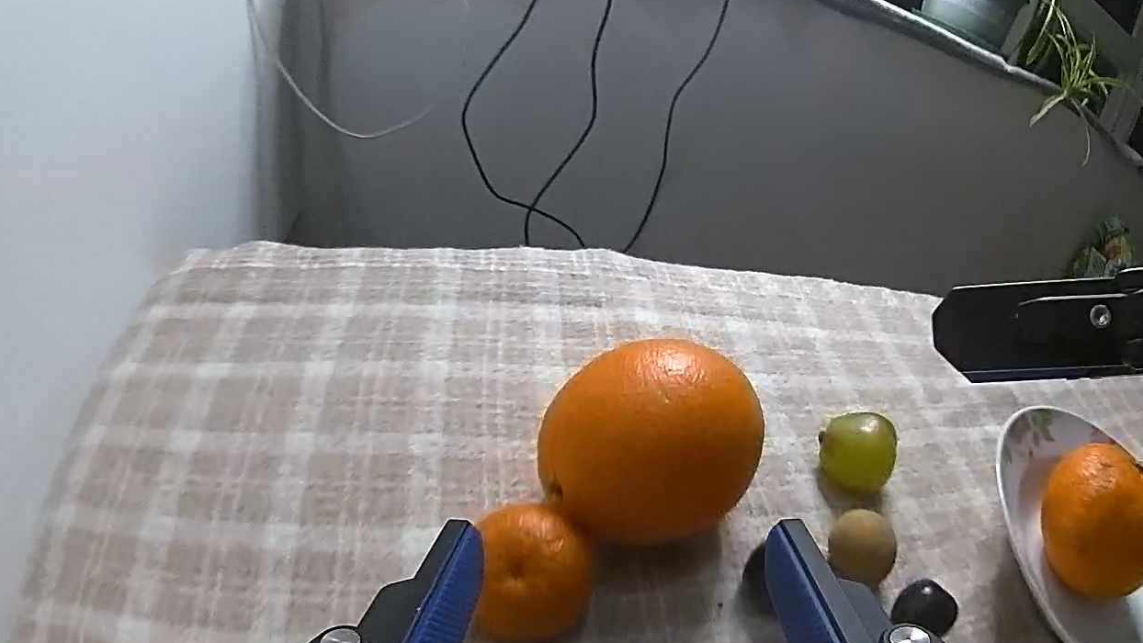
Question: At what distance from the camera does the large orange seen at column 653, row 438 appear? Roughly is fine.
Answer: 15 centimeters

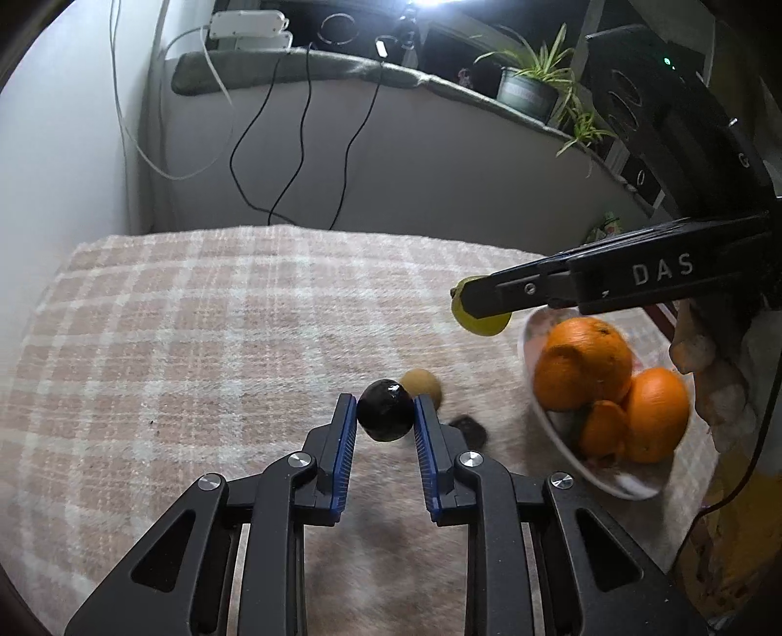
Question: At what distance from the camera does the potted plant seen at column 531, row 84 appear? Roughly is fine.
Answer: 47 centimeters

